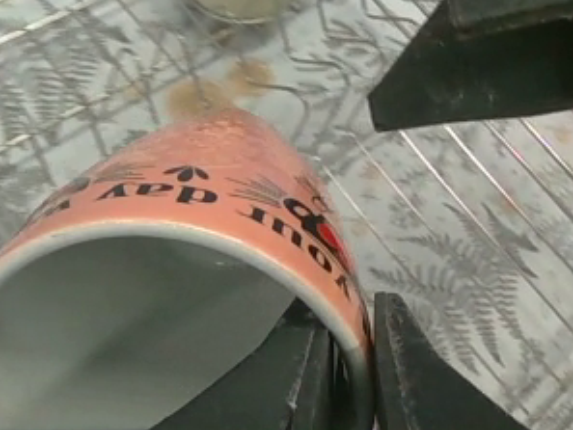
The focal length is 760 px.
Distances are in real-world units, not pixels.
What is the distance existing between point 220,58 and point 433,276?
0.653 ft

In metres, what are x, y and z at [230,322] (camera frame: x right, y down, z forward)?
(-0.012, 0.025, 0.174)

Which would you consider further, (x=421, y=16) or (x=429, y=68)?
(x=421, y=16)

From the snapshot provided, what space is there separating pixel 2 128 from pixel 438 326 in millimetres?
285

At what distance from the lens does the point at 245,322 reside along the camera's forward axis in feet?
0.574

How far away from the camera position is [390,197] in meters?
0.488

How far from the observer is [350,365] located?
11.6cm

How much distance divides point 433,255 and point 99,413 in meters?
0.353

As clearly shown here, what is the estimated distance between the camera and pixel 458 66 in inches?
9.45

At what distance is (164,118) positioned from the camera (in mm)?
481

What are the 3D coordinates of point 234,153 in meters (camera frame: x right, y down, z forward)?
(-0.009, -0.011, 0.140)

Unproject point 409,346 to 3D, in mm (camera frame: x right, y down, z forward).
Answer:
(18, 19, 108)

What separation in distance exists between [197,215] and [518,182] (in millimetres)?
436

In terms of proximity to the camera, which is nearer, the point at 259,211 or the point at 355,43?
the point at 259,211

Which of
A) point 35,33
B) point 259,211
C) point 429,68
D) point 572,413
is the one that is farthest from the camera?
point 35,33

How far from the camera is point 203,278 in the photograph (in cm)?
18.0

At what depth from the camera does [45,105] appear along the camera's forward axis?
1.543 ft

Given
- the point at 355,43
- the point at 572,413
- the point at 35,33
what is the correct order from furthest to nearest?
the point at 355,43 > the point at 35,33 > the point at 572,413

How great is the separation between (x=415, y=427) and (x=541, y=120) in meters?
0.496

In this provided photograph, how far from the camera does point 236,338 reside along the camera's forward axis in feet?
0.568

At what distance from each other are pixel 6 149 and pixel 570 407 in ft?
1.218

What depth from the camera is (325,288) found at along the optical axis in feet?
0.374
